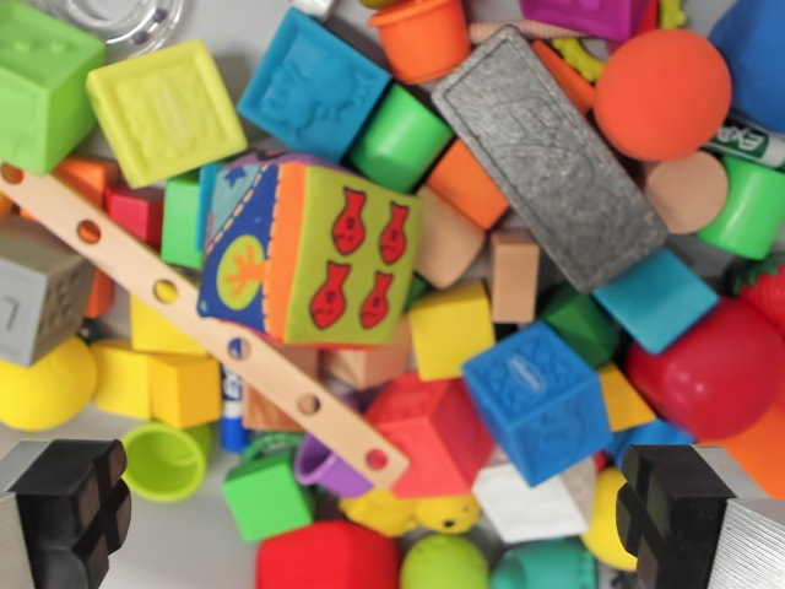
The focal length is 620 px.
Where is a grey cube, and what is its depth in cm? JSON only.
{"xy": [44, 276], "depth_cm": 30.4}
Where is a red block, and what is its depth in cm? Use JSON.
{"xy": [429, 420], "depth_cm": 33.6}
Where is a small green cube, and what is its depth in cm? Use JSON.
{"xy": [271, 506], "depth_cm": 39.9}
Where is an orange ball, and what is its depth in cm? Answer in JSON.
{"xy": [664, 86], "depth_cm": 27.6}
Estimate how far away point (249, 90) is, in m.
0.299
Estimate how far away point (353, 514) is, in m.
0.397
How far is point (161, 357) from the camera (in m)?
0.379
